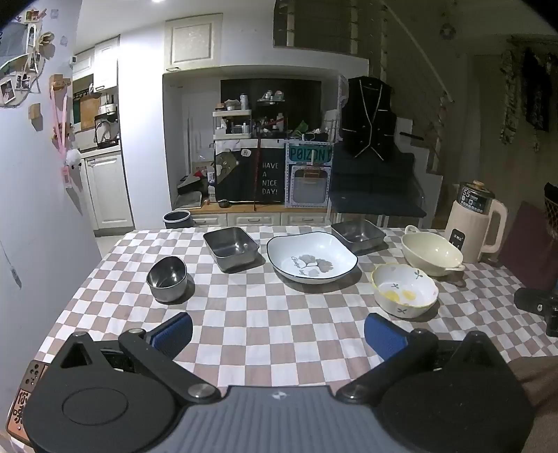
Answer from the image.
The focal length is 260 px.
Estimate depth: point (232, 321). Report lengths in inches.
Close to 17.8 in.
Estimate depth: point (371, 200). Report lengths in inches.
Close to 81.7 in.
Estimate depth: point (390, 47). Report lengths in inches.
Close to 62.3 in.
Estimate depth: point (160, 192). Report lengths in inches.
Close to 83.9 in.
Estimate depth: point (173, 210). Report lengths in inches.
Close to 87.9 in.
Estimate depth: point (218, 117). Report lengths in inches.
Close to 79.2 in.
